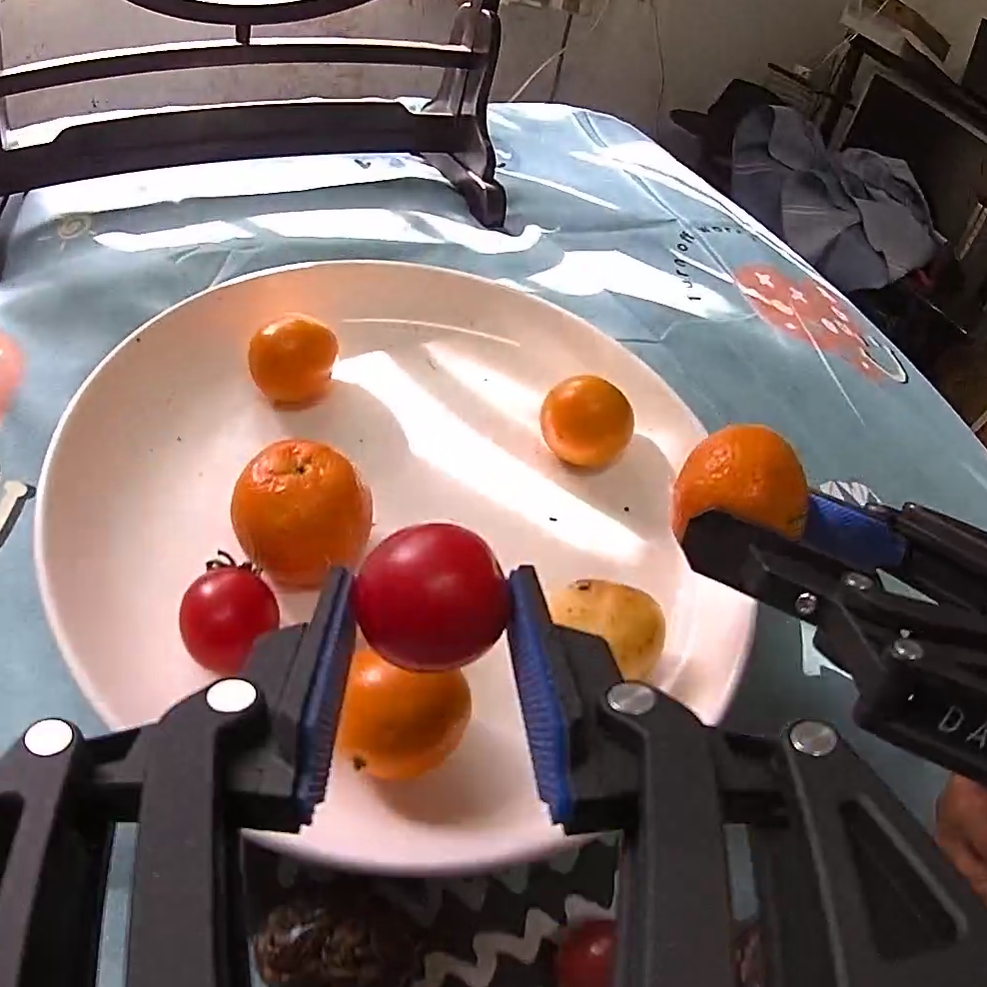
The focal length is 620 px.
Would shoving the dark chestnut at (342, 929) leftward bring it closer to the middle of the picture?
Answer:
No
Where would the dark chestnut land, bottom or top, once the image is given a quarter-turn counterclockwise?
Answer:
Bottom
